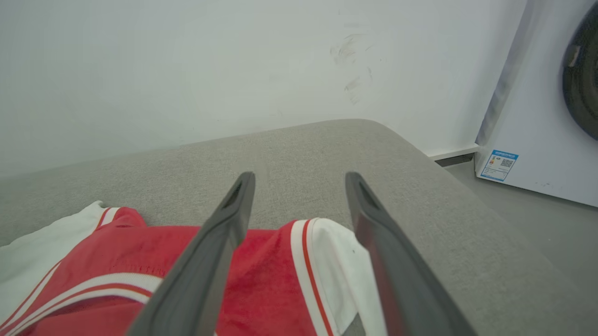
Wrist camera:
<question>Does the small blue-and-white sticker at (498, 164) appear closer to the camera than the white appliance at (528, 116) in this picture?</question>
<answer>nope</answer>
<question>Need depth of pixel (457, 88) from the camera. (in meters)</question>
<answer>0.707 m</answer>
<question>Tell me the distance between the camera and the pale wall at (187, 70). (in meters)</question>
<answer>0.521 m</answer>
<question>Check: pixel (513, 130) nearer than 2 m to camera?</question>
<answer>yep</answer>
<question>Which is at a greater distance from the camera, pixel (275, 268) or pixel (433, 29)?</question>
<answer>pixel (433, 29)</answer>
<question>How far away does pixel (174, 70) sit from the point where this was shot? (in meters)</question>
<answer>0.515 m</answer>
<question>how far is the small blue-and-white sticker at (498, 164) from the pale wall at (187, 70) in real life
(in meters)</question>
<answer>0.987 m</answer>
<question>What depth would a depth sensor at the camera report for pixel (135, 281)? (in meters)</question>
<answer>0.154 m</answer>
